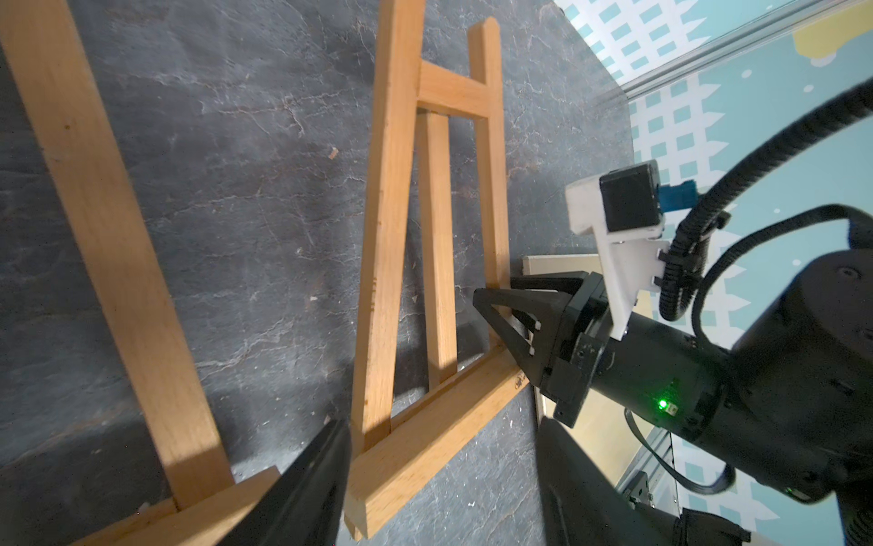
- Is the gripper pointing at the wooden easel near (404, 448) tightly enough, meaning within 40 millimeters? Reply YES or NO.
- NO.
- how much further does the gripper need to advance to be level with the pale wooden board near (95, 167)
No need to be exact.
- 49 millimeters.
- How far is the pale wooden board near (95, 167) laterally from where the fingertips are? No need to be exact.
- 123 millimeters to the left.
- How far ahead of the fingertips is the wooden easel near (404, 448), measured along the gripper's pointing direction? No need to be exact.
- 42 millimeters.
